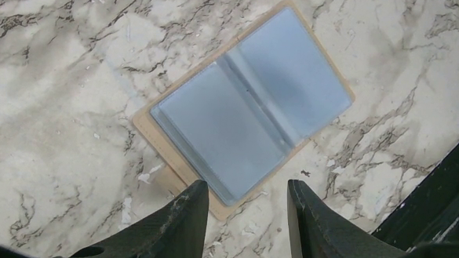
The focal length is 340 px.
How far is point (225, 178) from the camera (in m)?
0.27
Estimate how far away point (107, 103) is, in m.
0.24
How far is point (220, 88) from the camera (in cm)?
25.2
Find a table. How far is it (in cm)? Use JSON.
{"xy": [49, 70], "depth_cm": 22.2}
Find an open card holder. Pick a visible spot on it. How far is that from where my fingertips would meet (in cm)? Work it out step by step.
Where the fingertips would meet: pixel (249, 187), depth ≈ 14.9 cm
Open card holder: pixel (248, 113), depth ≈ 26.2 cm
Forward = object depth − fingertip depth = 26.2 − 14.9 = 11.3 cm
Right of the fingertips ≈ -0.7 cm
Down from the fingertips ≈ -4.3 cm
Straight-line distance = √(forward² + right² + down²) = √(11.3² + (-0.7)² + (-4.3)²) = 12.1 cm
